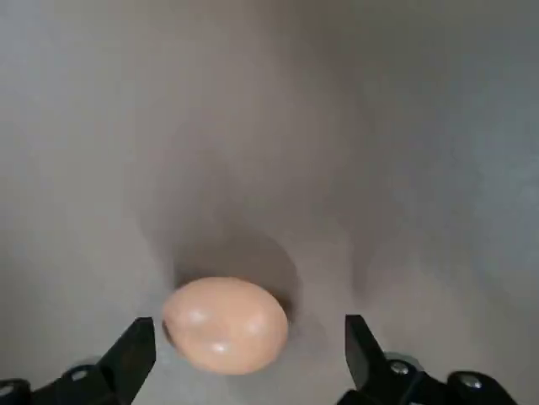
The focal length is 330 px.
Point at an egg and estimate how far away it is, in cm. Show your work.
Pixel: (225, 322)
Edges: (165, 325), (287, 325)
Span in the image = 287 − 165 = 122 px
Real span ≈ 5.7 cm
Depth = focal length × real span / span in the image = 330 × 5.7 / 122 = 15.4 cm
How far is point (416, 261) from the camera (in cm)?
17.1
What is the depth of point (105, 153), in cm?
17.7
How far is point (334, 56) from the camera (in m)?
0.17
